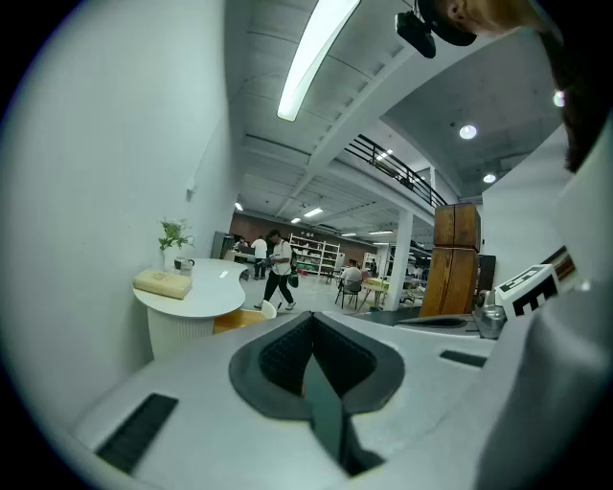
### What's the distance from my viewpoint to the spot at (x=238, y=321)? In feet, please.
about 2.4 feet

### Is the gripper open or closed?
The gripper's black fingers look closed, with their tips meeting.

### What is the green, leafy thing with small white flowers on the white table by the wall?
It is a bunch of flowers in a vase.

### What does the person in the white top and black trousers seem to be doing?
Walking across the room

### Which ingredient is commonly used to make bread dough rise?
Yeast

